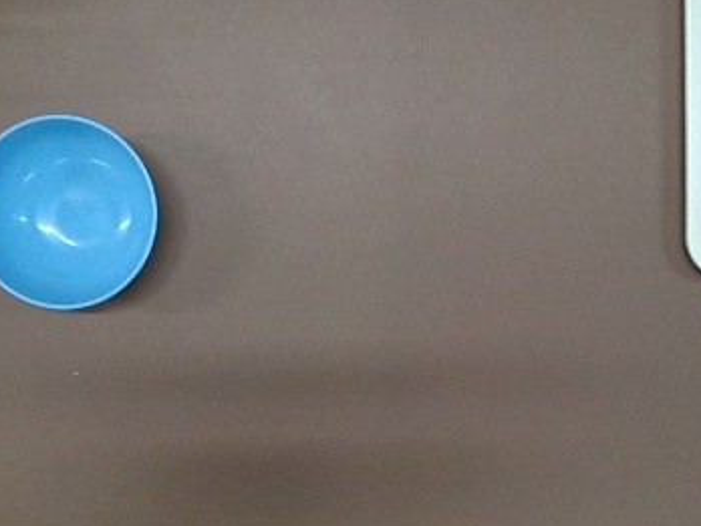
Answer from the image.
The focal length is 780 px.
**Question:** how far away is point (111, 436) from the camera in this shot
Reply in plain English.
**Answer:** As far as I can tell, point (111, 436) is 597 millimeters from the camera.

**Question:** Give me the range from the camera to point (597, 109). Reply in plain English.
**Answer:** The distance between the lens and point (597, 109) is 595 millimeters.

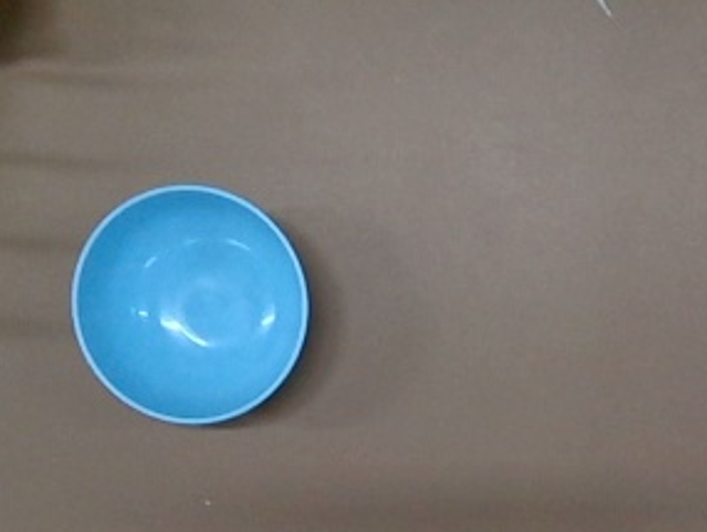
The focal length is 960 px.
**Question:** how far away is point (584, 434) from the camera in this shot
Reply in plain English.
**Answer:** As far as I can tell, point (584, 434) is 574 millimeters from the camera.

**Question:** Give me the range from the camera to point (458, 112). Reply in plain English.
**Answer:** The distance between the lens and point (458, 112) is 596 millimeters.

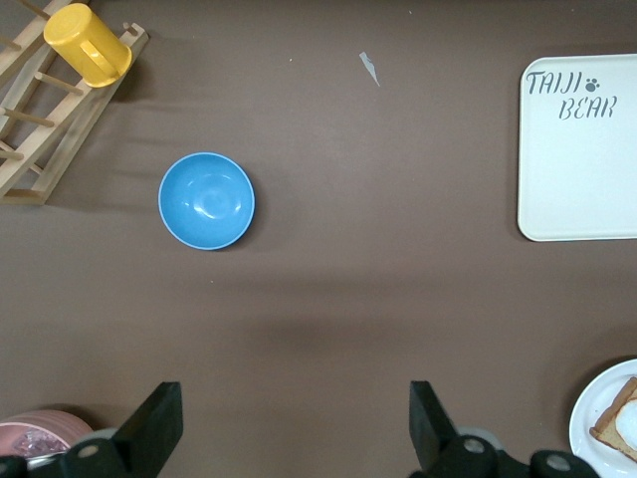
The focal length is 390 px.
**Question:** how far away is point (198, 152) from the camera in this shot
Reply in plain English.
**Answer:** As far as I can tell, point (198, 152) is 530 millimeters from the camera.

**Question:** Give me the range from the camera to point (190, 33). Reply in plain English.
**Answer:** The distance between the lens and point (190, 33) is 562 millimeters.

